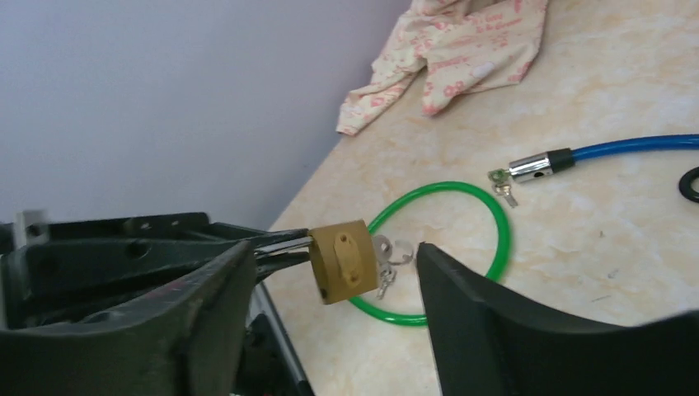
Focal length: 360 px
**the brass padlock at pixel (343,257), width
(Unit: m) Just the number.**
0.032

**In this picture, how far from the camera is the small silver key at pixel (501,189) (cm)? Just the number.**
40.9

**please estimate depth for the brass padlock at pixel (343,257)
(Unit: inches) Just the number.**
7.0

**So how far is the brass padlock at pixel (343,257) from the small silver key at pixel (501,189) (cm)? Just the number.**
29.5

